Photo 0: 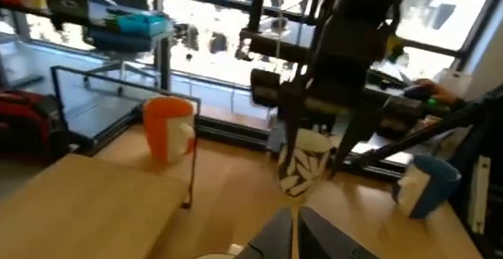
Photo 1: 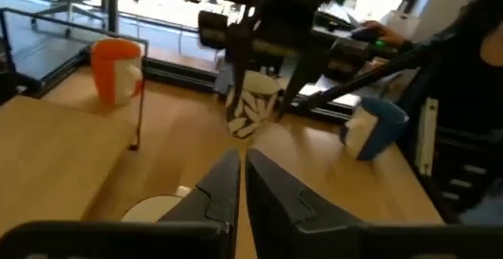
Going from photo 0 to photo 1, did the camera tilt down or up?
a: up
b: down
b
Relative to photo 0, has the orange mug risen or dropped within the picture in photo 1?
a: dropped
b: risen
b
